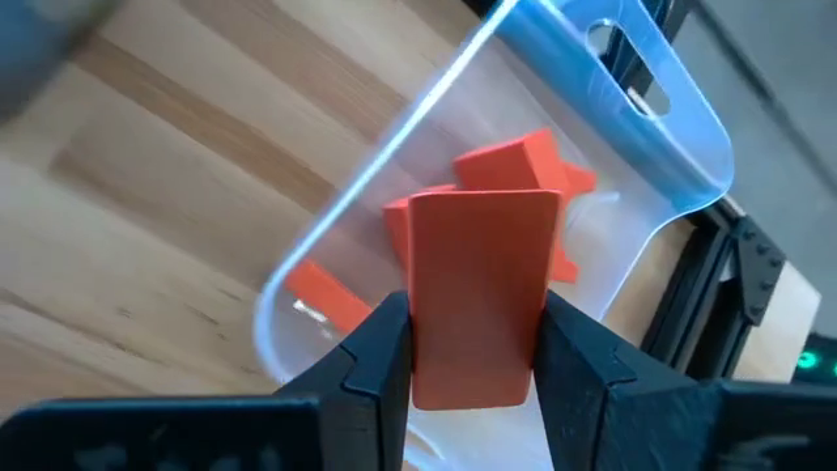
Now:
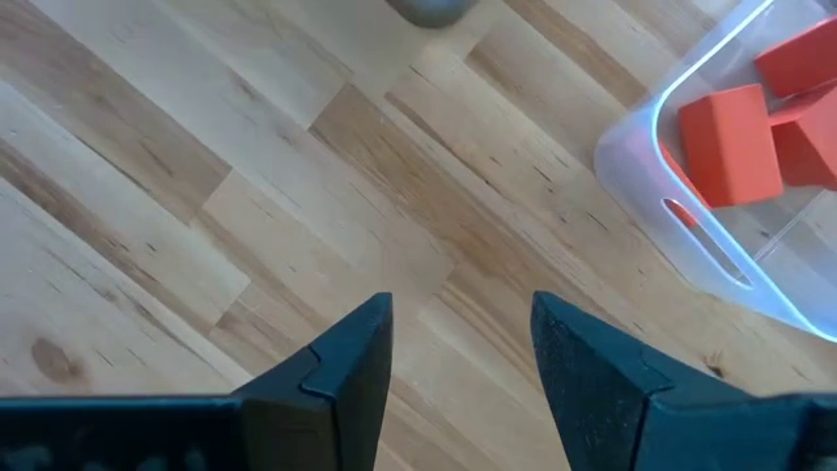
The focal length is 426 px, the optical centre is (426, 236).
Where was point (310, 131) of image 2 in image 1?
out of view
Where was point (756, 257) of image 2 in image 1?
hidden
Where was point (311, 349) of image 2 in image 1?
on the gripper
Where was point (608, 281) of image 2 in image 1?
hidden
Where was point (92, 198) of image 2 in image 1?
out of view
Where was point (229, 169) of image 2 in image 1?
out of view
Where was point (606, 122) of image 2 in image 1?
[286, 234]
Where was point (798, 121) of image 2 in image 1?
hidden
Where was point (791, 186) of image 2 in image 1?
hidden
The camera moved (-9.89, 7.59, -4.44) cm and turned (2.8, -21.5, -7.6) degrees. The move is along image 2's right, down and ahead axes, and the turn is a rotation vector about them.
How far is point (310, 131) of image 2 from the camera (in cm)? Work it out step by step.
In image 1: out of view, so can't triangulate
Depth by eye ≈ 25.2 cm
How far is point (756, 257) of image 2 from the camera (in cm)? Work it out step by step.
In image 1: hidden, so can't triangulate
Depth by eye ≈ 26.3 cm
